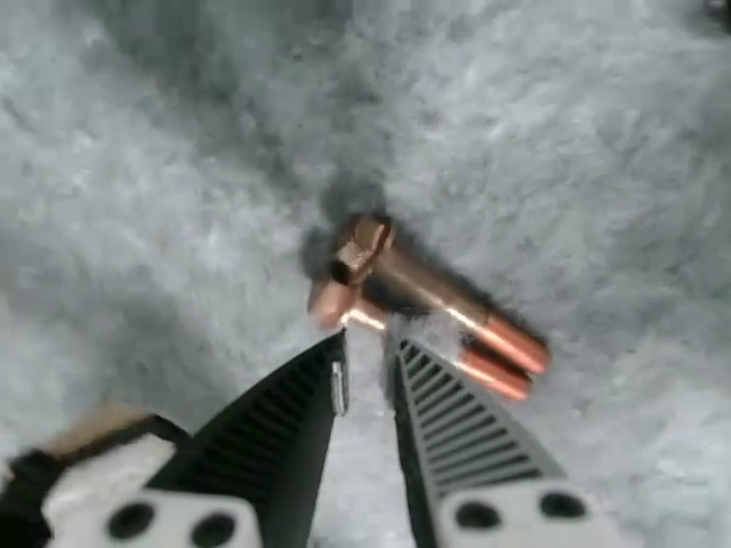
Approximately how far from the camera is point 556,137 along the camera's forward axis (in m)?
0.126

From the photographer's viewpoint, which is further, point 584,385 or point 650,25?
point 584,385

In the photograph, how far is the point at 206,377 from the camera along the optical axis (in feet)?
0.564

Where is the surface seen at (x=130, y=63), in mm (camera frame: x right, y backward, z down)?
(-57, -126, -51)

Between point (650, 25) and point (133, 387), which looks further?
point (133, 387)

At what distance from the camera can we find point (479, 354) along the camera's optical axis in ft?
0.513

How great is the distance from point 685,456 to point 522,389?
6.1cm

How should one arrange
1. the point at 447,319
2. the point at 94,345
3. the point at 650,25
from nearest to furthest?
the point at 650,25 < the point at 447,319 < the point at 94,345

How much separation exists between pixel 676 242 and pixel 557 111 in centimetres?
4.8

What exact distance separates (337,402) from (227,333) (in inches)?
2.19

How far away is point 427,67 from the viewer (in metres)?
0.121

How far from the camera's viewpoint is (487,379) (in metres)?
0.159

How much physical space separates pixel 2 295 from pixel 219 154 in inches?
3.53

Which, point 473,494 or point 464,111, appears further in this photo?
point 464,111

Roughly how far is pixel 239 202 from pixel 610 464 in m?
0.146

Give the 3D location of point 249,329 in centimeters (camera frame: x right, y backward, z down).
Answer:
(-3.6, -16.1, 1.8)

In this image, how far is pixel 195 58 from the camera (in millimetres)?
125

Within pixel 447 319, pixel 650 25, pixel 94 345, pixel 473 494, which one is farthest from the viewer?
pixel 94 345

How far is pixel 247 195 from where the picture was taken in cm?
14.0

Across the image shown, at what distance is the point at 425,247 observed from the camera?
0.142 m

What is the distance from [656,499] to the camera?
0.584 feet

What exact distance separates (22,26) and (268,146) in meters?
0.065

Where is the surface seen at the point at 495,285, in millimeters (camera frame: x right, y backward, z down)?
(37, -146, 4)
